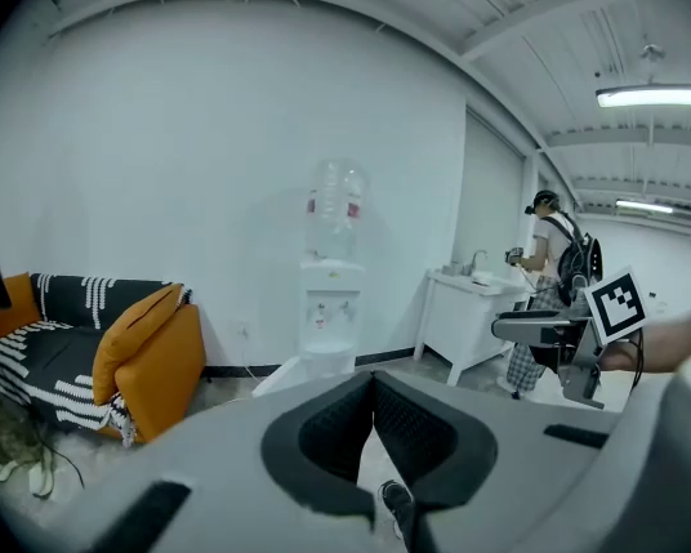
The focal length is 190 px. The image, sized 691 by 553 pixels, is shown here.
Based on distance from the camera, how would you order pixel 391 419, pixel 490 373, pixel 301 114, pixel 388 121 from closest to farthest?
pixel 391 419
pixel 301 114
pixel 388 121
pixel 490 373

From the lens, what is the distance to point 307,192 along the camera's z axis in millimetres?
1079

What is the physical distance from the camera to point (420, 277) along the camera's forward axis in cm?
145.8

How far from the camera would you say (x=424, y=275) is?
1464 mm

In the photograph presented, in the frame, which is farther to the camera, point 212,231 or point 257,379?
point 257,379

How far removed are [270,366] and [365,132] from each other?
1.672 meters

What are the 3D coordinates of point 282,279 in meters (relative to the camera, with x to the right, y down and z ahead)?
(-0.372, 0.015, 1.145)

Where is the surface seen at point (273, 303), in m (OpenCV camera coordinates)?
(-0.436, 0.163, 1.160)

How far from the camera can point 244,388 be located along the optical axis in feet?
3.620

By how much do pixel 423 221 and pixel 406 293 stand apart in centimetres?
57.2

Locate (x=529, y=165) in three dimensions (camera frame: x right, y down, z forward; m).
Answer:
(2.631, -1.663, 1.873)

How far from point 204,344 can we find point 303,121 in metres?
1.476

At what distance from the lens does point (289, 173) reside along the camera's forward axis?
3.364 ft

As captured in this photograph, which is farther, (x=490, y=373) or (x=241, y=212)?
(x=490, y=373)

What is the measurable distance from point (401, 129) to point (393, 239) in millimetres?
804

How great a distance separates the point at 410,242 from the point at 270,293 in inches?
39.93

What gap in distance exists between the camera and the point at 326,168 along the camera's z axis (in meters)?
0.819

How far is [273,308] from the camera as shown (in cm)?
116.7

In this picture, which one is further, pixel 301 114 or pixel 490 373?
pixel 490 373

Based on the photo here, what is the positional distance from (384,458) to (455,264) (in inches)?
55.58

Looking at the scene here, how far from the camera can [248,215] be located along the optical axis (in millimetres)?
1014

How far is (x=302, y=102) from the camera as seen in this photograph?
939mm

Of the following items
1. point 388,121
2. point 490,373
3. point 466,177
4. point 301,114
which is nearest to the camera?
point 301,114
